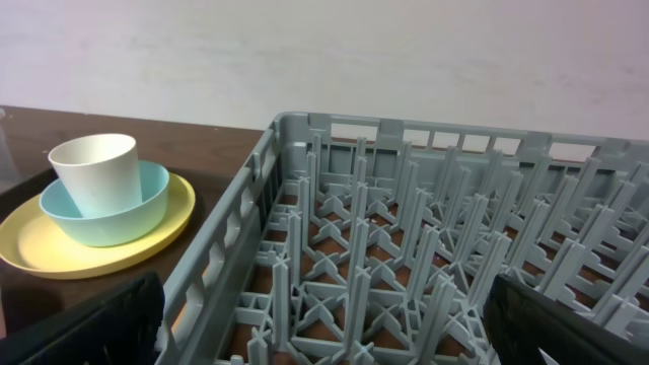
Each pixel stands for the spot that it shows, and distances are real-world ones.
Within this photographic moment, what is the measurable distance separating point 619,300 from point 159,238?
414 millimetres

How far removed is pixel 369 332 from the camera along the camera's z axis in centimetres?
25.9

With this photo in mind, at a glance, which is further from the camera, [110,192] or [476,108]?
[476,108]

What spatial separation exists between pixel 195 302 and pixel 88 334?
140 mm

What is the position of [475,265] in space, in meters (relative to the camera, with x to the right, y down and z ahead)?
(0.152, 0.083, 0.324)

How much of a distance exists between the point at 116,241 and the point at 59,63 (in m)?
0.51

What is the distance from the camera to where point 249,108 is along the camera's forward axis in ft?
2.01

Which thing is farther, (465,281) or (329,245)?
(329,245)

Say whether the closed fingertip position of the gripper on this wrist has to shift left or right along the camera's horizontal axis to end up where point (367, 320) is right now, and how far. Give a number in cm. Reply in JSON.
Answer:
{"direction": "right", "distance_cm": 3.8}

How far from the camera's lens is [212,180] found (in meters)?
0.46

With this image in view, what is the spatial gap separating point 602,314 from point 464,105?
36.8 cm

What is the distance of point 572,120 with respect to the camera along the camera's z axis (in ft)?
1.76

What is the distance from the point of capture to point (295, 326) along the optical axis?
254 millimetres

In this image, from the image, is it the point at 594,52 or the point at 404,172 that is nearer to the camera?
the point at 404,172

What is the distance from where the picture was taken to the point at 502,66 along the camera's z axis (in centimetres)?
51.4

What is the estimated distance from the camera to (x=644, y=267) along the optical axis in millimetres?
263

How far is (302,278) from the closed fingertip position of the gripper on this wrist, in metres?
0.21

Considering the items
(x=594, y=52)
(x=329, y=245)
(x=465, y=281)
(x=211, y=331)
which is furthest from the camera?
(x=594, y=52)

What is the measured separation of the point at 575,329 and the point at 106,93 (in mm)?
775

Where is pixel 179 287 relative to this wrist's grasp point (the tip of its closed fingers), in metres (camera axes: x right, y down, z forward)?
(-0.074, 0.021, 0.077)

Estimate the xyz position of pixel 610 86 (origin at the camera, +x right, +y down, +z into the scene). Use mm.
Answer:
(448, -146, 505)

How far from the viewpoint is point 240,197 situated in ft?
0.89

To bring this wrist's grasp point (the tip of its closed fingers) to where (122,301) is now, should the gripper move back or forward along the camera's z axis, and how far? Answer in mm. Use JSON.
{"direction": "back", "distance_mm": 18}

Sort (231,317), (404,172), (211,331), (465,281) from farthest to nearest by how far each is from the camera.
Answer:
(404,172) → (465,281) → (231,317) → (211,331)

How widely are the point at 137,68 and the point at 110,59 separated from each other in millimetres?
54

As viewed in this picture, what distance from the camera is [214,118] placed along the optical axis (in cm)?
63.4

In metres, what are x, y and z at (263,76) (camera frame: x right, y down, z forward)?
(-0.103, -0.185, 0.581)
